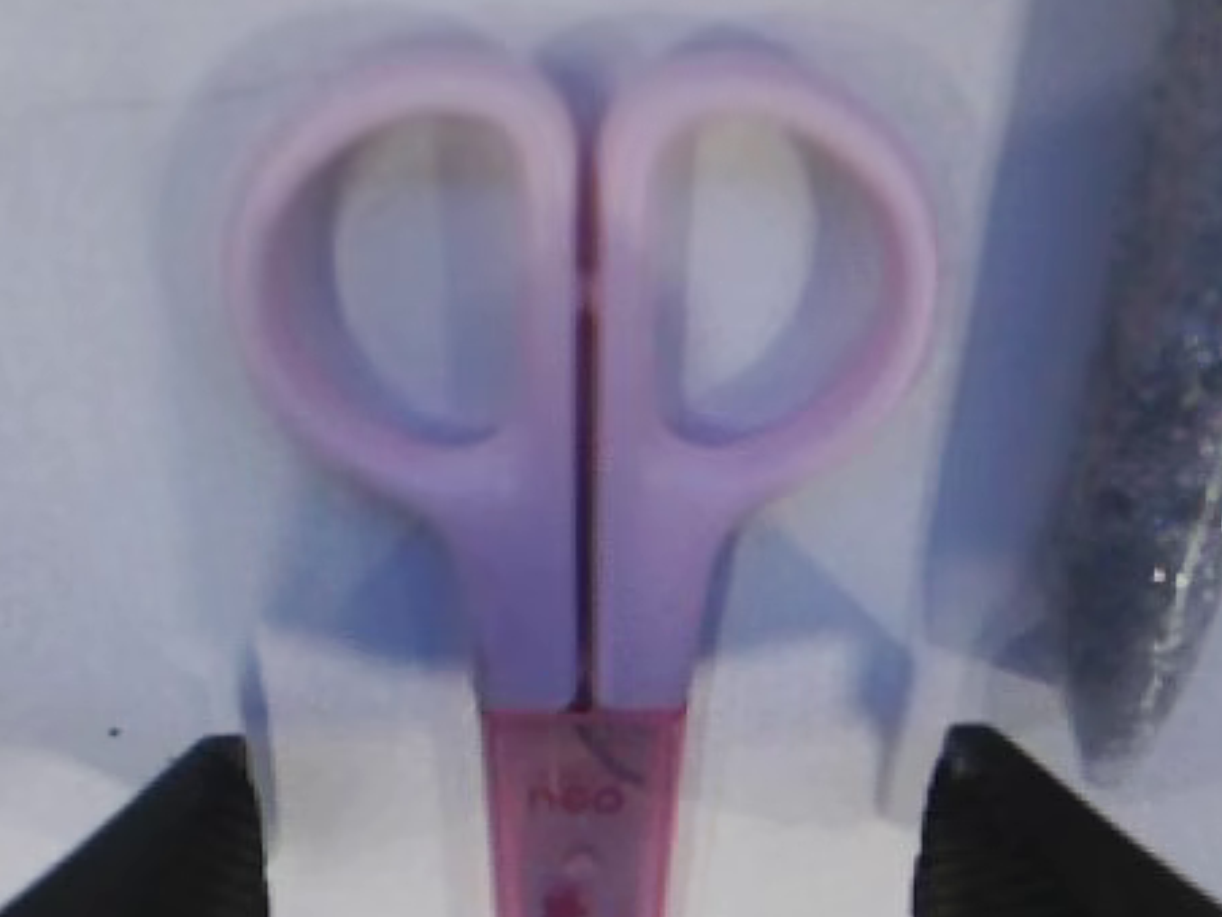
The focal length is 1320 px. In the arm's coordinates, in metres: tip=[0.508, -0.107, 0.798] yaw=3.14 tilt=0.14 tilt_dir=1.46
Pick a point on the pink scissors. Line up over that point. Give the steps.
Pink scissors: at (585, 596)
Where the gripper would land: (585, 769)
Gap right in the picture ≈ 0.000 m
Gap up in the picture ≈ 0.020 m
Picture right, in the arm's axes = (cos(yaw), sin(yaw)) = (cos(3.14), sin(3.14)) = (-1.000, 0.002)
Picture up, in the arm's axes = (-sin(yaw), cos(yaw)) = (-0.002, -1.000)
Move = gap right × picture right + gap up × picture up = 0.000 × (-1.000, 0.002) + 0.020 × (-0.002, -1.000) = (0.000, -0.020) m
Goal = tip + move = (0.508, -0.107) + (0.000, -0.020) = (0.508, -0.127) m
Distance to move = √(0.000² + (-0.020)²) = 0.02000 m
Lined up before moving (within 0.02 m)? 0.02000 ≥ 0.02, so no
